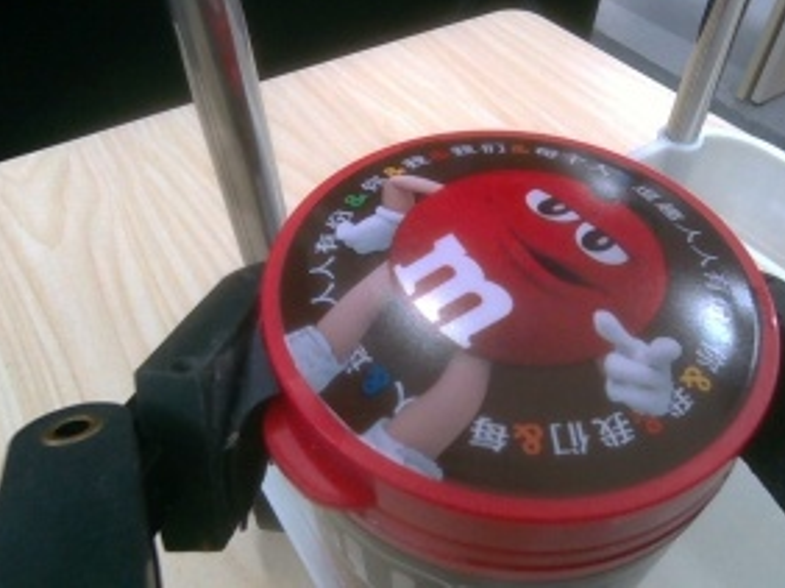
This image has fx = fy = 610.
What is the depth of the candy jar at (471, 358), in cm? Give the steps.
True size: about 6.2 cm
Edge pixels: (271, 358), (778, 358)
Size in pixels = 778 - 271 = 507 px
Depth = focal length * true size / size in pixels = 610 * 6.2 / 507 = 7.5 cm
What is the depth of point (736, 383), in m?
0.072
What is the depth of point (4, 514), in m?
0.051
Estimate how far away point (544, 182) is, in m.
0.095
